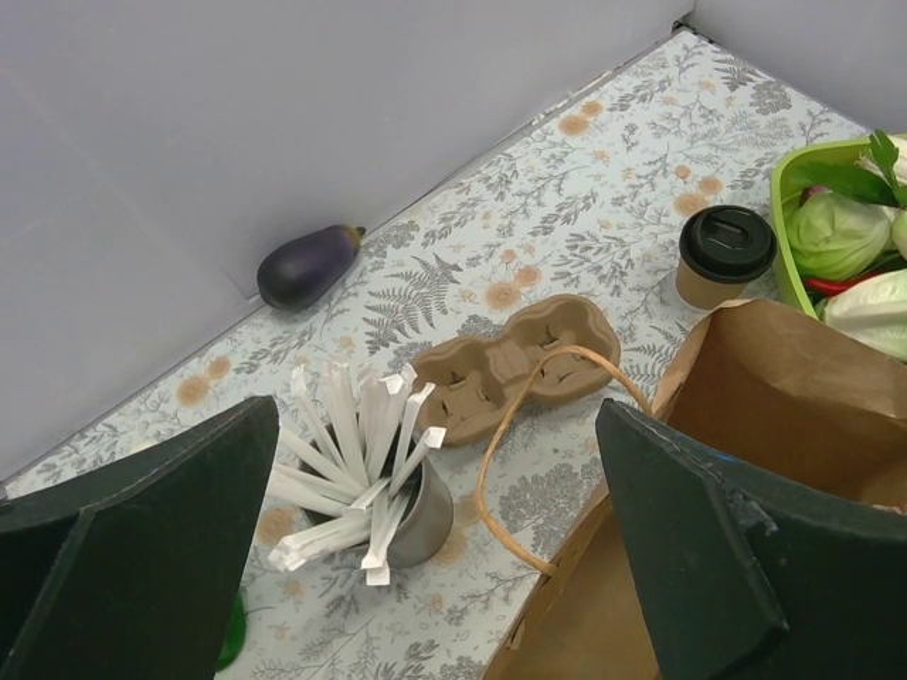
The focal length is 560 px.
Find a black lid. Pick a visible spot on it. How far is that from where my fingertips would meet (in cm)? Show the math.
Where the fingertips would meet: pixel (437, 412), depth ≈ 14.9 cm
Black lid: pixel (729, 244), depth ≈ 53.3 cm
Forward = object depth - fingertip depth = 53.3 - 14.9 = 38.4 cm
Right of the fingertips ≈ 27.8 cm
Down from the fingertips ≈ -11.5 cm
Distance = √(forward² + right² + down²) = √(38.4² + 27.8² + (-11.5)²) = 48.8 cm
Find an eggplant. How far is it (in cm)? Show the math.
Location: (306, 265)
Opposite edges: (267, 303), (345, 225)
Size in pixels = √((345 - 267)² + (303 - 225)²) = 110 px
Actual size ≈ 13.4 cm
Depth = focal length × actual size / size in pixels = 560 × 13.4 / 110 = 68.2 cm
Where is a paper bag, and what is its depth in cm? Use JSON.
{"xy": [767, 386], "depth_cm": 31.2}
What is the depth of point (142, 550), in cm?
8.5
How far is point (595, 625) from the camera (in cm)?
49.4
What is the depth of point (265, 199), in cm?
61.8
